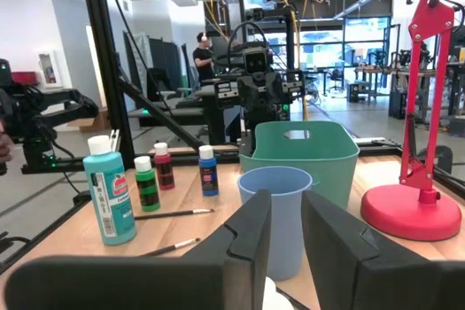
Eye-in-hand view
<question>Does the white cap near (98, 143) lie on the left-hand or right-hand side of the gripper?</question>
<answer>left</answer>
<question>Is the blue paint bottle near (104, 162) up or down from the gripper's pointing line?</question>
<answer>down</answer>
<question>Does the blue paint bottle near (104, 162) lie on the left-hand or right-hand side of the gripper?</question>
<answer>left</answer>
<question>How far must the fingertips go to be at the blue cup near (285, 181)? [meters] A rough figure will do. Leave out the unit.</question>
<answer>0.26</answer>
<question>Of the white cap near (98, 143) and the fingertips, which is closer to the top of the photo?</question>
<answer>The white cap near (98, 143)</answer>
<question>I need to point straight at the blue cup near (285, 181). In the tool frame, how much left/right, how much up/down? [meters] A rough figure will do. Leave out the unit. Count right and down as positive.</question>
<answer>0.02, 0.11</answer>
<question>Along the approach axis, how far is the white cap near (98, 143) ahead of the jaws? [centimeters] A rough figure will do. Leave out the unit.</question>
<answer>28</answer>
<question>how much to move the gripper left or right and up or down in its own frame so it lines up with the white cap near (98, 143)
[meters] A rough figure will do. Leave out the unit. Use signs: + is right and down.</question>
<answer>-0.24, 0.07</answer>
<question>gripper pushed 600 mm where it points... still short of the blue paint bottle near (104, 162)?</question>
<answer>Nope</answer>
